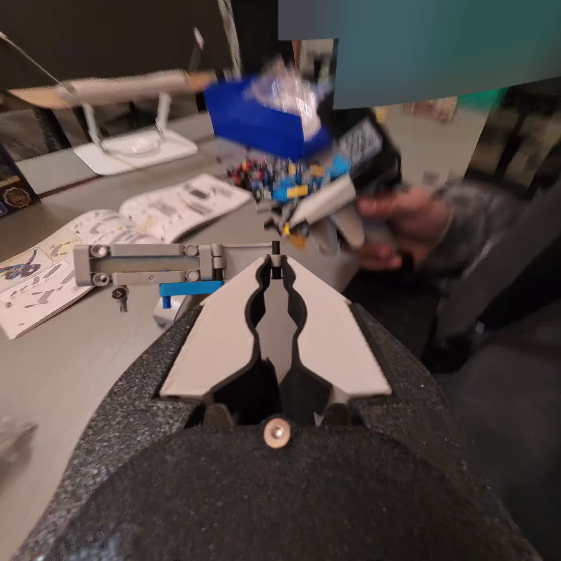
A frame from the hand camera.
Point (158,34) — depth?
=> Roughly 16.1 inches.
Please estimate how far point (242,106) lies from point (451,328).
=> About 22.9 inches, straight-line.
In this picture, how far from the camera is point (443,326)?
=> 9.5 inches.
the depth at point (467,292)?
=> Its depth is about 9.1 inches.
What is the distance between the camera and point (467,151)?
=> It's 26.4 inches away.
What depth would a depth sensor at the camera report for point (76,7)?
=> Somewhere near 13.4 inches.
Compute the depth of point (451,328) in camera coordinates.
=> Depth: 8.9 inches.
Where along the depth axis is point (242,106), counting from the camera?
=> About 20.6 inches from the camera.
